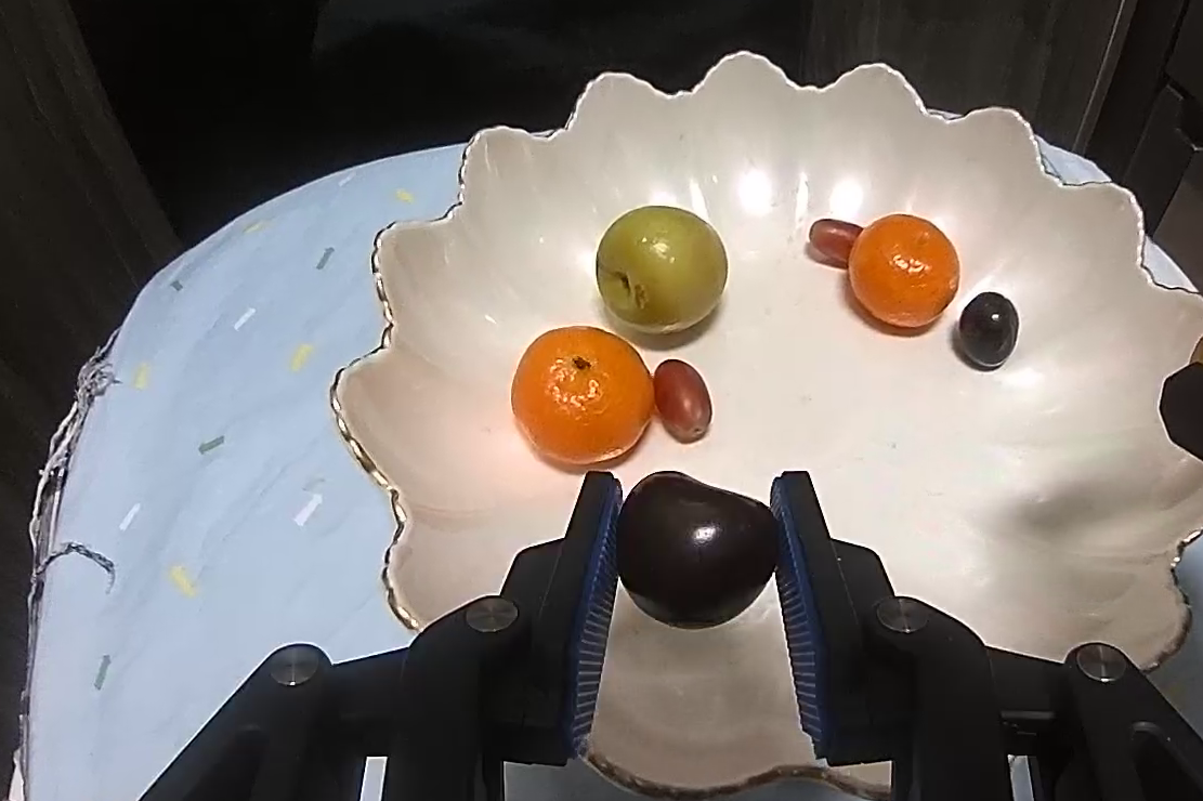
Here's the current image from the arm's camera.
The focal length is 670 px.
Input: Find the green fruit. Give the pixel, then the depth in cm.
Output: (662, 268), 22.9 centimeters
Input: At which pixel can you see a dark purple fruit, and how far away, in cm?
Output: (698, 548), 10.5 centimeters
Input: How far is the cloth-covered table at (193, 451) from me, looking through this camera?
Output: Around 22.0 centimeters.
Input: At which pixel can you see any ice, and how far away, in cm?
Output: Not in frame.
